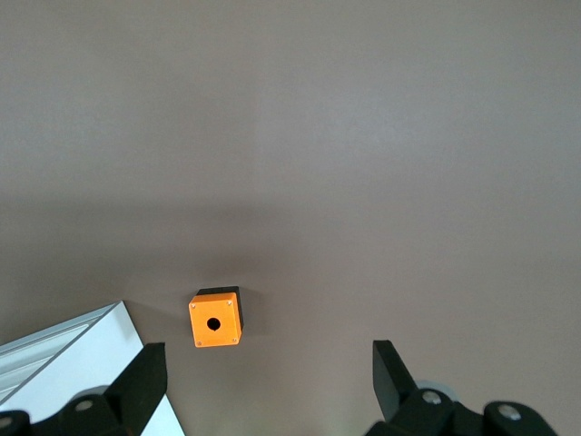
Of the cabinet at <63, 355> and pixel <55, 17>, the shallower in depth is the cabinet at <63, 355>.
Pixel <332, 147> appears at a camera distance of 22.5 inches.
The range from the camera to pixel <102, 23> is 21.5 inches.
